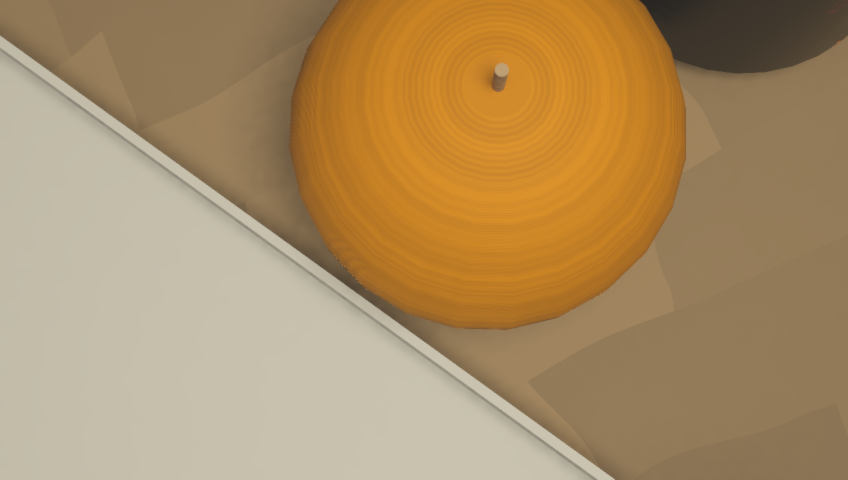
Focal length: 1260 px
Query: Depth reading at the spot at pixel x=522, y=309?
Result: 25.1 centimeters
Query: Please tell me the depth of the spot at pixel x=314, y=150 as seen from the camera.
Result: 24.8 centimeters
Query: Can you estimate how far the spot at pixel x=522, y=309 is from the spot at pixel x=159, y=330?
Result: 9.6 centimeters
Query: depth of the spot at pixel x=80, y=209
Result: 30.3 centimeters
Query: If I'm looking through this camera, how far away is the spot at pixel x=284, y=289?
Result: 30.1 centimeters
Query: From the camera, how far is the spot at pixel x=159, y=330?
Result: 29.9 centimeters
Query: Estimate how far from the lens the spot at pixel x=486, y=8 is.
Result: 23.6 centimeters
